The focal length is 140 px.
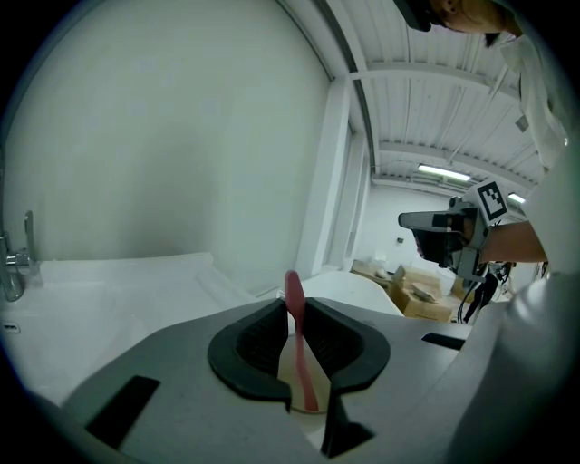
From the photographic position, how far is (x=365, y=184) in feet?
8.220

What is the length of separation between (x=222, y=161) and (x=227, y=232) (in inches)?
11.70

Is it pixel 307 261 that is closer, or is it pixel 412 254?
pixel 307 261

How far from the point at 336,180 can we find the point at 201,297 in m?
1.196

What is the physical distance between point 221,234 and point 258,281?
409 millimetres

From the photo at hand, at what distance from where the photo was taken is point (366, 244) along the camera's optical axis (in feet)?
11.406

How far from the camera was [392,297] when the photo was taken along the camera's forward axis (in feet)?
4.521

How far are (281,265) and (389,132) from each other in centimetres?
288.1

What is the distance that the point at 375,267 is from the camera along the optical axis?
62.34 inches

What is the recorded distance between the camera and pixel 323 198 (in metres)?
1.054

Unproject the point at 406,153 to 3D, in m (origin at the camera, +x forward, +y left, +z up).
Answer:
(2.006, -2.227, 1.507)

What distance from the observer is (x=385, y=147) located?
216.3 cm

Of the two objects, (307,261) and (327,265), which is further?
(327,265)

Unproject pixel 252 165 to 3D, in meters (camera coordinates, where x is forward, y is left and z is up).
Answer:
(0.598, 0.189, 0.308)

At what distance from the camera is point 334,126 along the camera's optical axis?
100.5 centimetres

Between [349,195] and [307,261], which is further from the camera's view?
[349,195]

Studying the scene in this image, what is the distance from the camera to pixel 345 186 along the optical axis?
6.175ft
